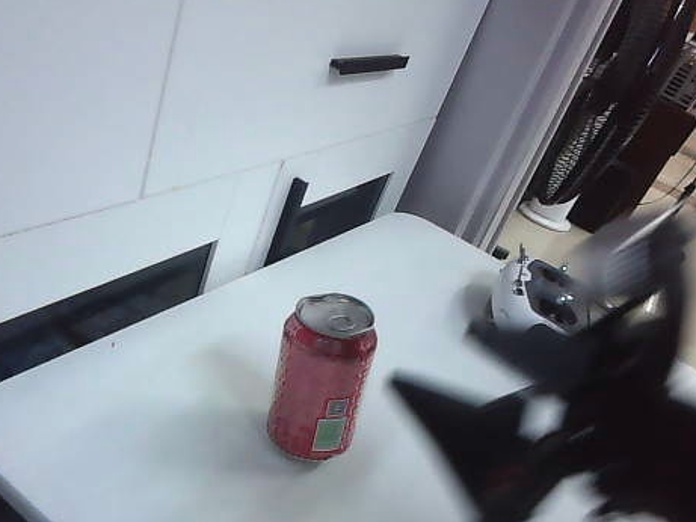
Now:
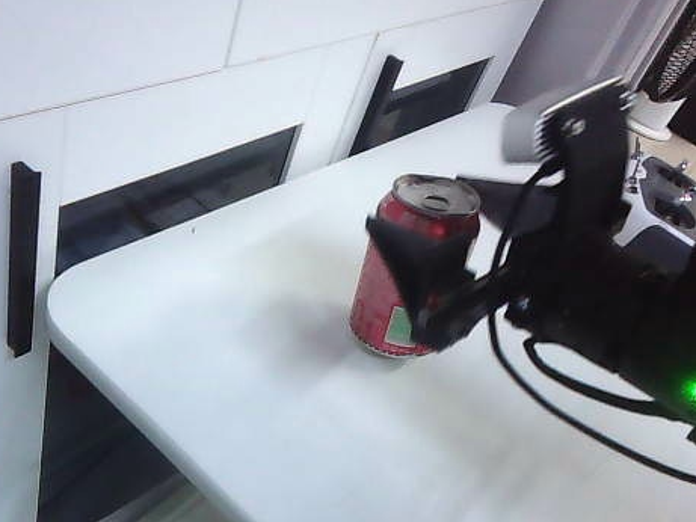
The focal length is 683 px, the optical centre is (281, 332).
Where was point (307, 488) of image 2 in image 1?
out of view
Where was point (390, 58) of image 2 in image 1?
[296, 180]
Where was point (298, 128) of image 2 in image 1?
[213, 245]
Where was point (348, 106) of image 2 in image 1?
[260, 222]
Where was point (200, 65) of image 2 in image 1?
[116, 197]
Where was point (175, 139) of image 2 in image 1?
[94, 262]
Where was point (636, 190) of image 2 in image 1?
[521, 292]
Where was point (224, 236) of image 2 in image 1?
[143, 348]
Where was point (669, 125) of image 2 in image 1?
[568, 218]
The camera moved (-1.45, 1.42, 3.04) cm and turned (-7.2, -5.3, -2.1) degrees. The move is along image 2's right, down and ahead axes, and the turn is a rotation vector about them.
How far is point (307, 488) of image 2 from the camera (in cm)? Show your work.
In image 1: out of view, so can't triangulate
Depth by eye ≈ 38.6 cm
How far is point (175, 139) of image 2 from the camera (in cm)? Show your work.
In image 1: (94, 262)
Lens distortion: small
Corrected for the turn = (94, 262) rotated by (7.2, 5.3, 2.1) degrees = (161, 170)
Disparity in y = 170 − 139 = 31 px
Pixels from centre = 170 − 332 = -162 px
Depth = (focal length × move down − pixels from centre × move ahead) ÷ disparity = (683 × 1.42 − (-162) × 3.04) ÷ 31 = (969.86 − (-492.48)) ÷ 31 = 1462.34 ÷ 31 = 47.2 cm
